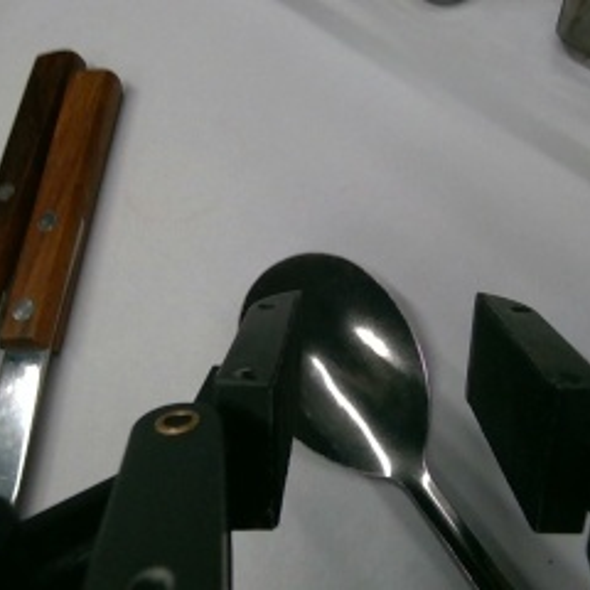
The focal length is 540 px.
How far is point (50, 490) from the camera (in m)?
0.122
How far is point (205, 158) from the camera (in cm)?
16.0
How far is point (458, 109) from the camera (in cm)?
14.9
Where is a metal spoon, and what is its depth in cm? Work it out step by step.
Location: (362, 424)
Opposite edges: (319, 453), (429, 411)
Apparent size = sqrt((429 - 319)**2 + (453 - 411)**2) = 118 px
True size ~ 2.1 cm
Distance = focal length * true size / apparent size = 540 * 2.1 / 118 = 9.6 cm
